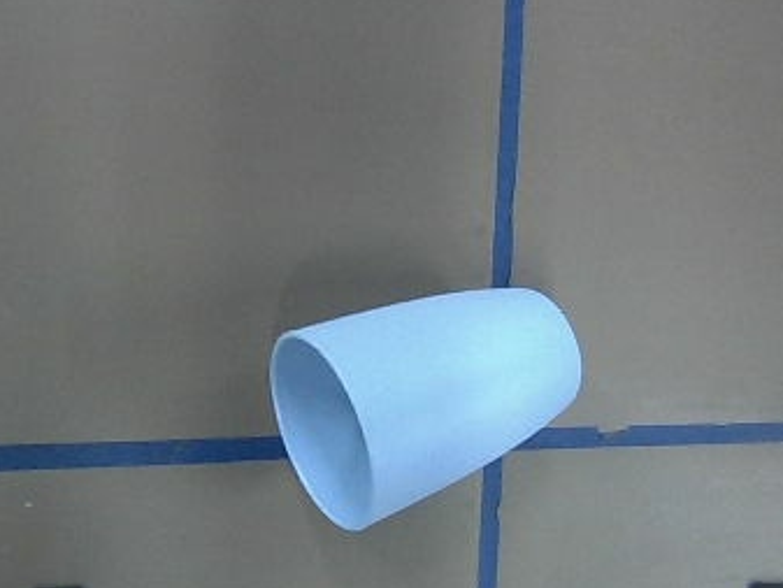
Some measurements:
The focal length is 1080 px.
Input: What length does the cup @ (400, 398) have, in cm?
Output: About 12.1cm
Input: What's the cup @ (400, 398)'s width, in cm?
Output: About 6.7cm
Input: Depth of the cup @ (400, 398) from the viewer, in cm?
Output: About 36.9cm
